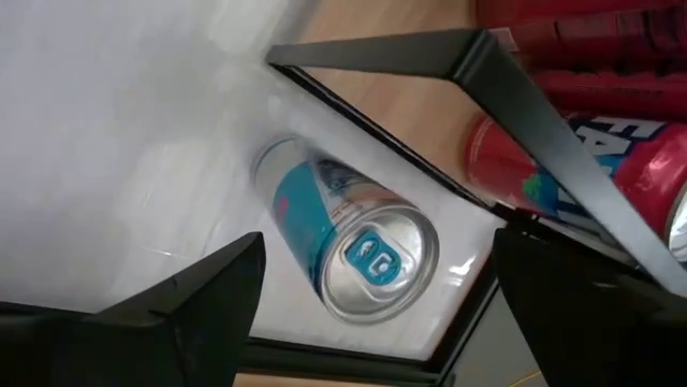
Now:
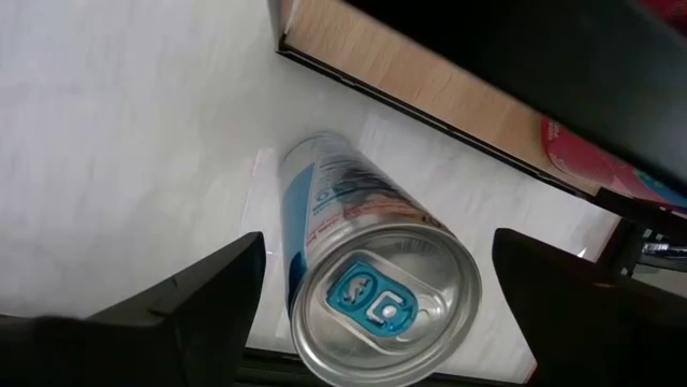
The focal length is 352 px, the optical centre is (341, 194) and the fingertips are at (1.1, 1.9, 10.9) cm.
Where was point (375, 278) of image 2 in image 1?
[378, 242]
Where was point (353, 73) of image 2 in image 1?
[337, 91]
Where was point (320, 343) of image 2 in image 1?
[335, 295]
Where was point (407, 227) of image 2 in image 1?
[397, 208]
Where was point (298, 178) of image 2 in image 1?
[292, 175]
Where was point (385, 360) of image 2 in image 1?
[374, 306]
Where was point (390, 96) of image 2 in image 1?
[361, 113]
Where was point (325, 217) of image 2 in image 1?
[341, 199]
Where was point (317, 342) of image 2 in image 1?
[333, 291]
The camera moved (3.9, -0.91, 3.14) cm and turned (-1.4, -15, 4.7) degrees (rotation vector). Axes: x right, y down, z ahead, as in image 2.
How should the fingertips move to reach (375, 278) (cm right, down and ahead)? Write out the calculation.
Same point in image 1: (378, 242)
Lens distortion: small
Corrected for the turn = (378, 242) rotated by (1.4, 15, -4.7) degrees = (480, 229)
Shift in x = 480 - 375 = 105 px
Pixels from centre = 480 - 341 = 139 px
Depth = (focal length * move right - pixels from centre * move ahead) / shift = (352 * 3.9 - 139 * 3.14) / 105 = (1372.8 - 436.46) / 105 = 936.34 / 105 = 8.9 cm
Right of the camera = (x - centre x) * depth / focal length = (375 - 341) * 8.9 / 352 = 0.9 cm
Down from the camera = (y - centre y) * depth / focal length = (278 - 194) * 8.9 / 352 = 2.1 cm
Offset = (right, down, depth) - fingertips = (0.9, 2.1, 8.9) - (1.1, 1.9, 10.9) = (-0.2, 0.2, -2.0) cm
Would the fingertips close on that exact spot? yes
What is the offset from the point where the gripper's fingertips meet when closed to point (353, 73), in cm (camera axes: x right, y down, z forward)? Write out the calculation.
Same point in image 1: (337, 91)
Lens distortion: small
Corrected for the turn = (337, 91) rotated by (1.4, 15, -4.7) degrees = (422, 75)
Shift in x = 422 - 353 = 69 px
Pixels from centre = 422 - 341 = 81 px
Depth = (focal length * move right - pixels from centre * move ahead) / shift = (352 * 3.9 - 81 * 3.14) / 69 = (1372.8 - 254.34) / 69 = 1118.46 / 69 = 16.2 cm
Right of the camera = (x - centre x) * depth / focal length = (353 - 341) * 16.2 / 352 = 0.6 cm
Down from the camera = (y - centre y) * depth / focal length = (73 - 194) * 16.2 / 352 = -5.6 cm
Offset = (right, down, depth) - fingertips = (0.6, -5.6, 16.2) - (1.1, 1.9, 10.9) = (-0.5, -7.5, 5.3) cm
Would the fingertips close on that exact spot? no
